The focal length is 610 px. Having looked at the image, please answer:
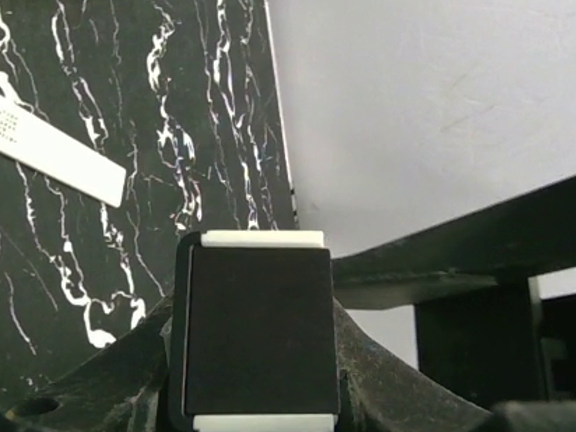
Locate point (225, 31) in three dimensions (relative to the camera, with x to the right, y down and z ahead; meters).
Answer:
(-0.060, -0.175, 0.575)

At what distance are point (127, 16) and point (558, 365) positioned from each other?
0.367 metres

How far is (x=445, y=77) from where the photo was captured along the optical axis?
69.9 cm

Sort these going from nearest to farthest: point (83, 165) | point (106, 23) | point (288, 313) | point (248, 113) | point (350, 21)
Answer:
point (288, 313) < point (83, 165) < point (106, 23) < point (248, 113) < point (350, 21)

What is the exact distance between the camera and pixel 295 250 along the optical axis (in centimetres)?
9.1

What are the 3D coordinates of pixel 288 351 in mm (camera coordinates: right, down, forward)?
(0, 19, 84)

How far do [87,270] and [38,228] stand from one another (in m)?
0.052

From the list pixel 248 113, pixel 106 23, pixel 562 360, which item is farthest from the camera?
pixel 248 113

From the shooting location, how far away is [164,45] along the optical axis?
1.557ft

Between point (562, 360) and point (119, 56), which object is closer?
point (562, 360)

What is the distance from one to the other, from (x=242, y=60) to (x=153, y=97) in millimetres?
175

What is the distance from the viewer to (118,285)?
0.419 meters

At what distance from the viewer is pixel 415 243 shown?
0.169m

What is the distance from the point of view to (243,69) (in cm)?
61.7

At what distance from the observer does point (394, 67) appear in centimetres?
71.4

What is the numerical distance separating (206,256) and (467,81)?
65.8 centimetres

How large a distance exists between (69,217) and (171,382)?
31.4 centimetres

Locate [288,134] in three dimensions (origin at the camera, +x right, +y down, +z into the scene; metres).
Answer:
(0.000, -0.106, 0.793)

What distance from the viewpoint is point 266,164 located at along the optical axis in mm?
671

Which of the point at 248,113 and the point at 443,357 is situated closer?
the point at 443,357

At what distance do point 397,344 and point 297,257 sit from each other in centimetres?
78.1

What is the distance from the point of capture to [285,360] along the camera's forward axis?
0.084m

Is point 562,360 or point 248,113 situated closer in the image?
point 562,360
